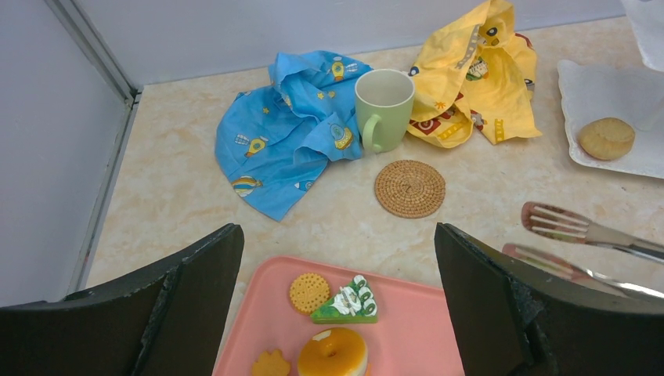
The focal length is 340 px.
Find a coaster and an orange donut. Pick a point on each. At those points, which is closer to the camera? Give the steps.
Coaster: at (409, 187), depth ≈ 47.7 cm
Orange donut: at (335, 352), depth ≈ 32.3 cm
Comparison: 32.3 < 47.7
Answer: orange donut
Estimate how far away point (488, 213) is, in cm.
45.0
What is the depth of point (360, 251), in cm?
42.9
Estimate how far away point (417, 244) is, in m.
0.430
